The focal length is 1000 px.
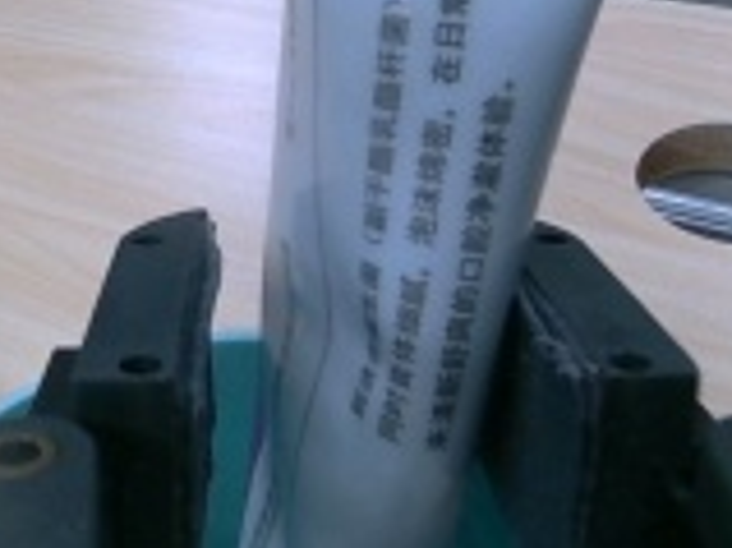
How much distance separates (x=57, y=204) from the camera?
307 millimetres

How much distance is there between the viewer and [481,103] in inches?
2.99

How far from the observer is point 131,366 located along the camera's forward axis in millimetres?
78

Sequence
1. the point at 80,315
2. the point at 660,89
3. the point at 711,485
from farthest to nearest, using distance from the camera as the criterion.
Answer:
1. the point at 660,89
2. the point at 80,315
3. the point at 711,485

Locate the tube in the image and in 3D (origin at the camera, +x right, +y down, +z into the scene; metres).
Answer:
(430, 145), at (0.005, -0.010, 0.077)

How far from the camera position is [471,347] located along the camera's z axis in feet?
0.282

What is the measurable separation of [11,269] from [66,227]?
0.022m

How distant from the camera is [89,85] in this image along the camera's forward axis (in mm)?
351

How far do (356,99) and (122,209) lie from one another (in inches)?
9.32

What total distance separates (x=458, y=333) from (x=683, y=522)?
0.022 metres

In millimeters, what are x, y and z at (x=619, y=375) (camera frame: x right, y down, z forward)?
(19, 7, 78)

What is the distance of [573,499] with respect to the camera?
81 mm

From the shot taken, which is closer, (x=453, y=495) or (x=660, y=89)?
(x=453, y=495)

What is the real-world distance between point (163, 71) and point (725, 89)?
186mm

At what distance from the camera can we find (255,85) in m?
0.342

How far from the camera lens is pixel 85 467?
0.223 ft

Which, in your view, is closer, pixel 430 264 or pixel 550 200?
pixel 430 264

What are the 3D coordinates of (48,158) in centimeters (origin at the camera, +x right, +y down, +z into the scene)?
(-10.6, -3.8, 32.3)
